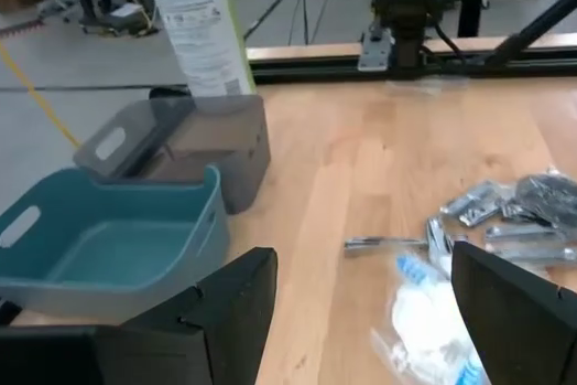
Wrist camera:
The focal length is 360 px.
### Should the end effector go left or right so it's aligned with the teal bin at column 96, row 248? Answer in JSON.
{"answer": "left"}

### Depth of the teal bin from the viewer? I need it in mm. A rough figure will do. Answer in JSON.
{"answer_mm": 387}

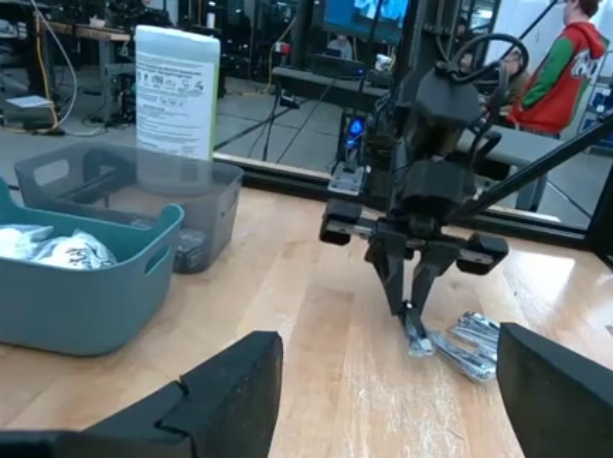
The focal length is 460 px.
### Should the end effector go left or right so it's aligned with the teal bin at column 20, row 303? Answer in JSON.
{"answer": "left"}

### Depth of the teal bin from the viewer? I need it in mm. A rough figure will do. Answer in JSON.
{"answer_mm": 295}

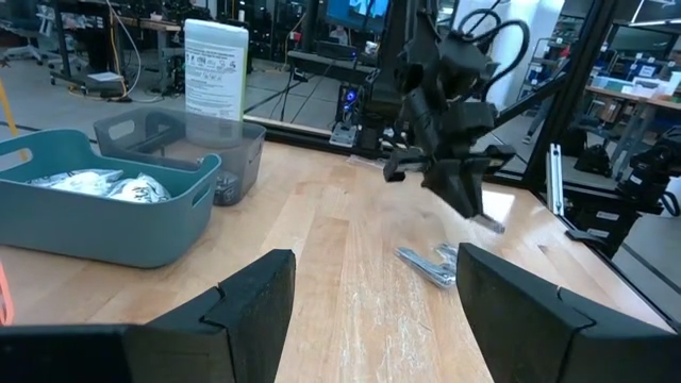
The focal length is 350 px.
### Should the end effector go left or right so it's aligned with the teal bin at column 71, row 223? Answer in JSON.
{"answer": "left"}

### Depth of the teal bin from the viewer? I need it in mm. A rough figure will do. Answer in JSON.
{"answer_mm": 295}

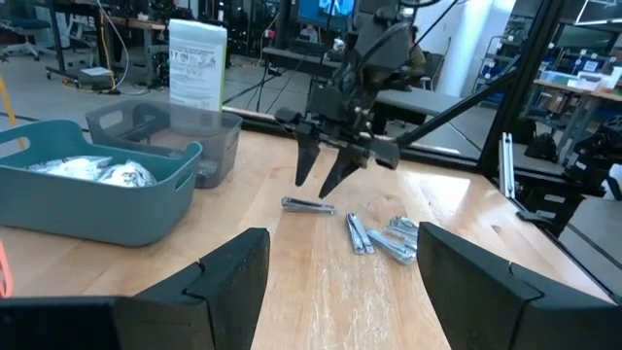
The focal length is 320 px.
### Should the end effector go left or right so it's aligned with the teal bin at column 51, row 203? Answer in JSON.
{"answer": "left"}

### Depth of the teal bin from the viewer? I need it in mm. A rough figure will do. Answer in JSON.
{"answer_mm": 294}

